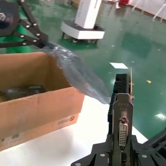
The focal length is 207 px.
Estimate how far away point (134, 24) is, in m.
5.94
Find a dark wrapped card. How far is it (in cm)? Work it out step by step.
Location: (20, 91)
Edge pixels: (3, 95), (41, 86)
Size in the image = sqrt((41 - 3)^2 + (95 - 86)^2) = 39 px
Actual size: about 14.1 cm
Distance from the camera = focal length * actual size / size in the image = 207 * 14.1 / 39 = 74.8 cm
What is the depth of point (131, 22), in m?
6.12
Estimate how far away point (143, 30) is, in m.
5.62
